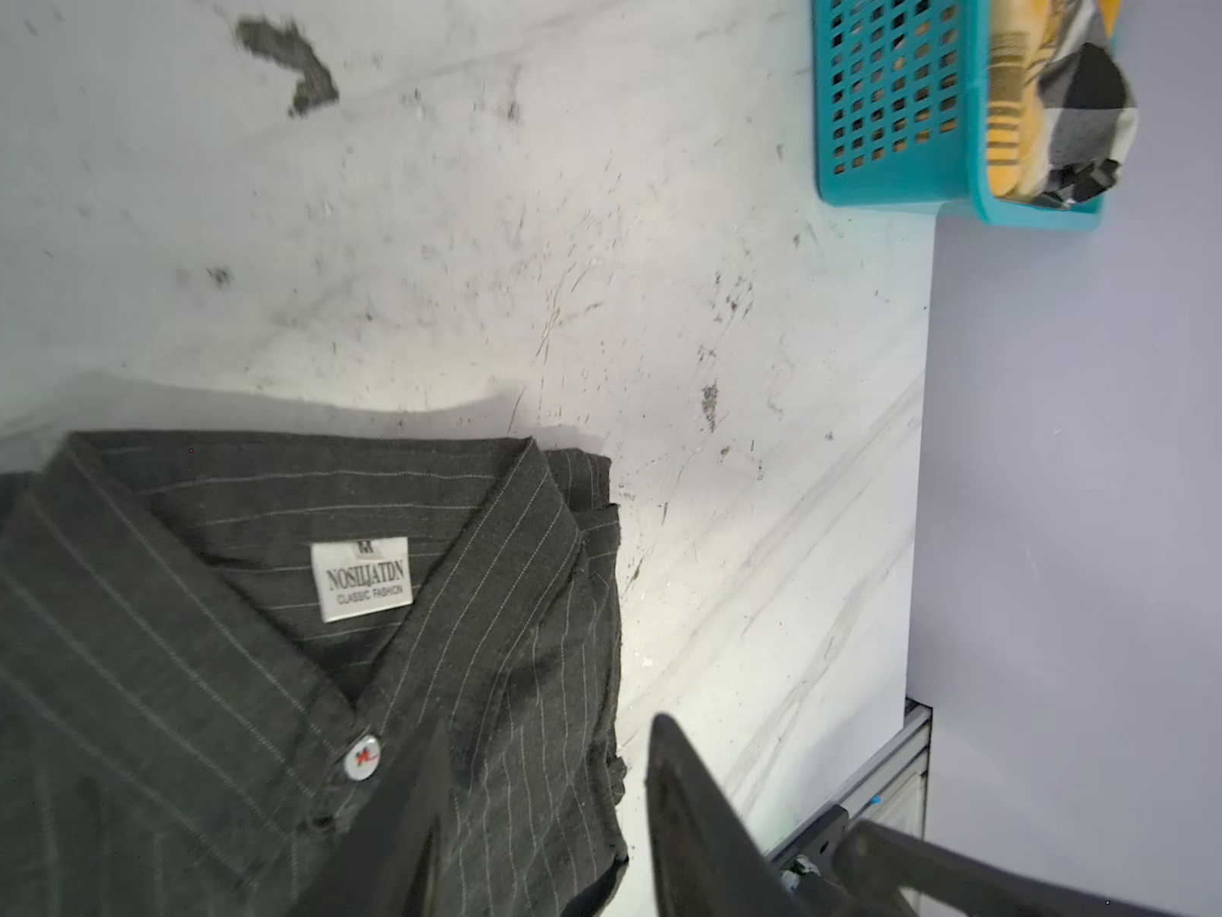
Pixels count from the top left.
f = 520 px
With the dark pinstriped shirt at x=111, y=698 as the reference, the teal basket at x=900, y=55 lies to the right in the picture.
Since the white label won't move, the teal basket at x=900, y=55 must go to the left in the image to meet it.
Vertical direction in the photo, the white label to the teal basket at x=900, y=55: up.
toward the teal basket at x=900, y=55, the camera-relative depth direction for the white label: farther
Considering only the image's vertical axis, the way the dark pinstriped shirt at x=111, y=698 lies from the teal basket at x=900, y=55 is down.
